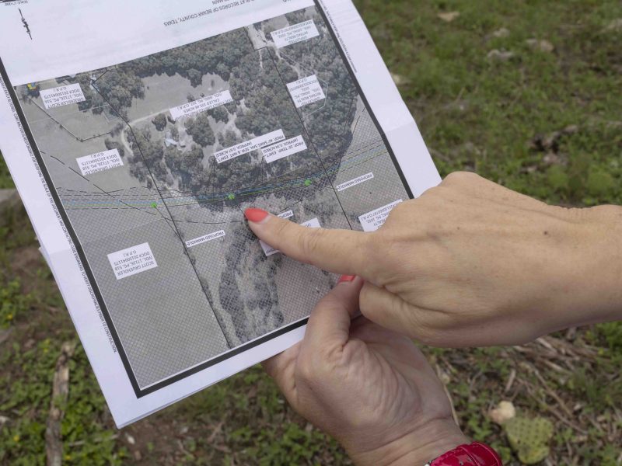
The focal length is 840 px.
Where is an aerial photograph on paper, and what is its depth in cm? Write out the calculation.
Position in the image: (202, 178)
Opposite edges: (99, 293), (342, 53)
Apparent size = √((342 - 99)² + (293 - 53)²) = 342 px
Physical size ≈ 19.5 cm
Distance = focal length · physical size / apparent size = 840 · 19.5 / 342 = 47.9 cm
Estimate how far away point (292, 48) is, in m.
0.512
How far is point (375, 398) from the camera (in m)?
0.468
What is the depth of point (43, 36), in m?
0.467
